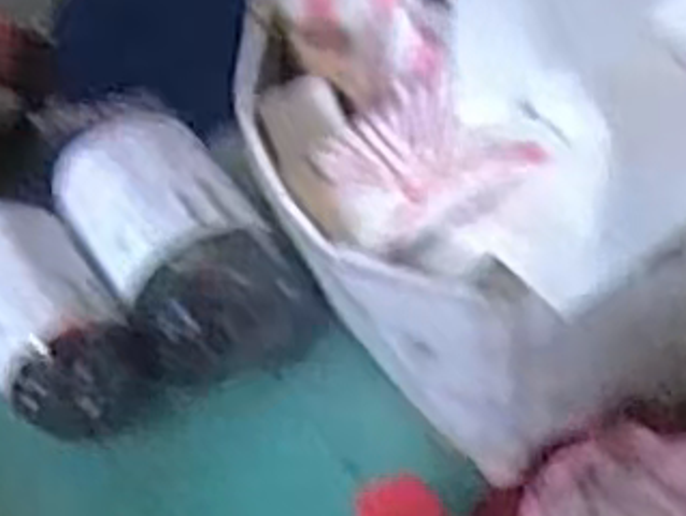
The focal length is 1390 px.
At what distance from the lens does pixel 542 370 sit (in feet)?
2.310

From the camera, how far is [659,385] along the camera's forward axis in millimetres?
764

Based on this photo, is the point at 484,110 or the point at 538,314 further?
the point at 484,110

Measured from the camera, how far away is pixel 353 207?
0.750m

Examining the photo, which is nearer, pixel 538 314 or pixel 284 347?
pixel 538 314

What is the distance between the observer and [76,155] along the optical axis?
0.846m

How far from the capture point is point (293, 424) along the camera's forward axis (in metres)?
0.800

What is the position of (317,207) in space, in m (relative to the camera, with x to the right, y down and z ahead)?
(-0.014, -0.027, 0.755)

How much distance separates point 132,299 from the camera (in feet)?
2.644

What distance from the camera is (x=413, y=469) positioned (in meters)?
0.788

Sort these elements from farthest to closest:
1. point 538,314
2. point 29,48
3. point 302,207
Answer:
1. point 29,48
2. point 302,207
3. point 538,314

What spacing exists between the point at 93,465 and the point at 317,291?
16.1cm

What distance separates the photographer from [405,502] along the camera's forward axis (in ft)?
2.425

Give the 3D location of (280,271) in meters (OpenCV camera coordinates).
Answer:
(-0.036, 0.008, 0.812)

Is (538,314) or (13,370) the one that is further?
(13,370)

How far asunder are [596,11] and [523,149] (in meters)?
0.104

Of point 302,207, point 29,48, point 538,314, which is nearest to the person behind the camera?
point 538,314

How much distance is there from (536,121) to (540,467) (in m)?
0.190

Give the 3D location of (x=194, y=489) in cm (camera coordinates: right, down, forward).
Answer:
(-8.4, 13.1, 79.3)

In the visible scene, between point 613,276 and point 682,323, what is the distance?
7.9 centimetres

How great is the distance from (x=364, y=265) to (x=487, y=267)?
63 mm

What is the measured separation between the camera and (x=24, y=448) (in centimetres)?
80.2

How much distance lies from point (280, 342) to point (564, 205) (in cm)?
19.8
